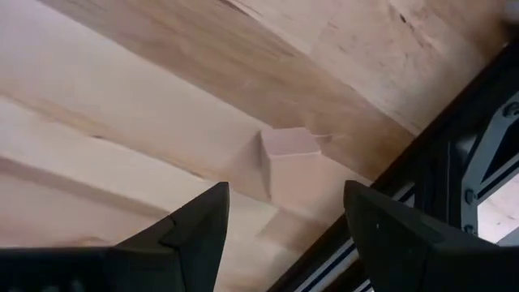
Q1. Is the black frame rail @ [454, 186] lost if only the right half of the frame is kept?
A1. no

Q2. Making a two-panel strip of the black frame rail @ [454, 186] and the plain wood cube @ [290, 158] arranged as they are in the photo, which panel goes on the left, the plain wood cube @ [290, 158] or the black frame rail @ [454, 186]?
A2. the plain wood cube

